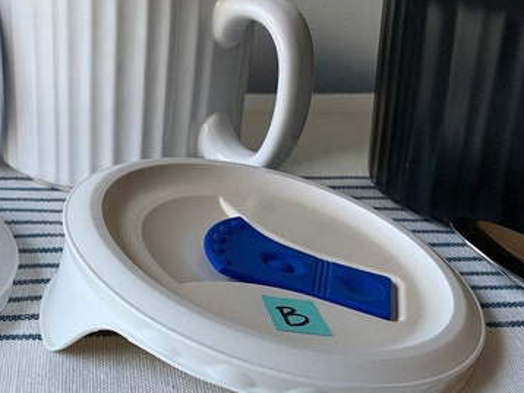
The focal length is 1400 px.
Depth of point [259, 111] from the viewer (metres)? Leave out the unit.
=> 0.600
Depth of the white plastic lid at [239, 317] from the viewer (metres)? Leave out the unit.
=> 0.392
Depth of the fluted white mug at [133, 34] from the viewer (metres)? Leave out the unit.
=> 0.472
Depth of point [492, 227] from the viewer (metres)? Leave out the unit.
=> 0.471
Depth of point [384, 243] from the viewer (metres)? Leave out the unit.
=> 0.447
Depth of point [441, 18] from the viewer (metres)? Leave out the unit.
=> 0.469
